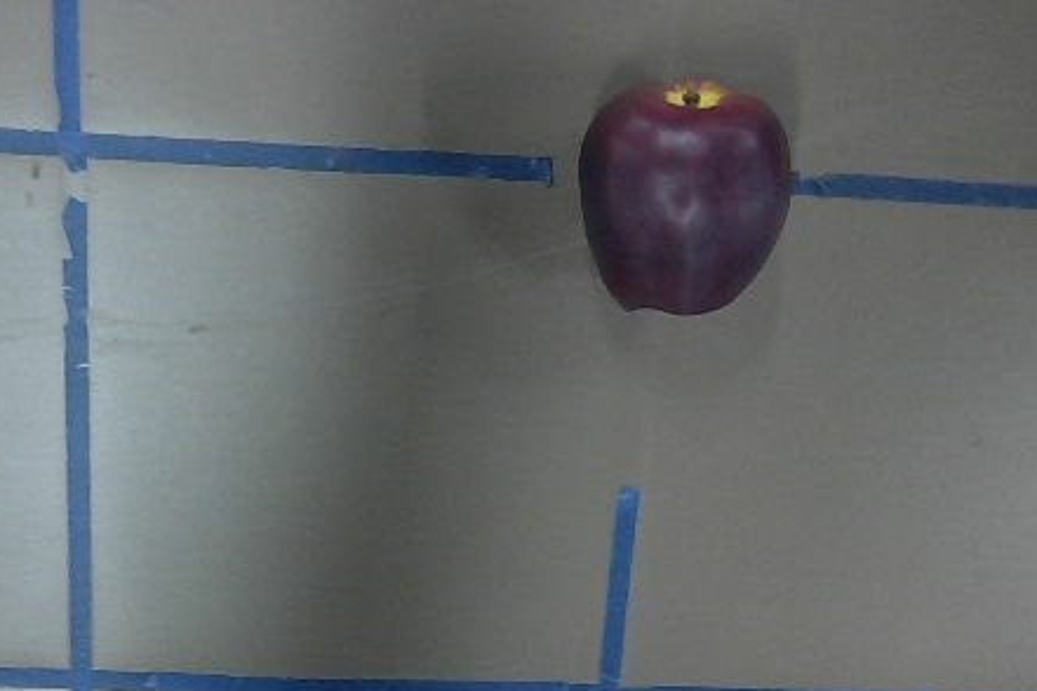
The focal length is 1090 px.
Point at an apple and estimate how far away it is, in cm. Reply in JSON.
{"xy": [683, 172], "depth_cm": 38.2}
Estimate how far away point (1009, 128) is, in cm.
44.4
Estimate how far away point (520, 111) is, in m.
0.44
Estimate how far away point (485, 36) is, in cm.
42.9
